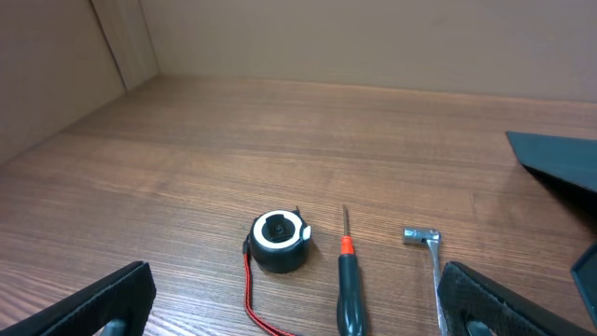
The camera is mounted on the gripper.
For the round black tape reel at [281, 231], is its width over 7.2 centimetres?
Answer:
No.
Estimate the real-world distance between the round black tape reel at [281, 231] and the screwdriver at [351, 315].
Answer:
9.1 centimetres.
Which is the far one, the round black tape reel at [281, 231] or the screwdriver at [351, 315]?
Answer:
The round black tape reel.
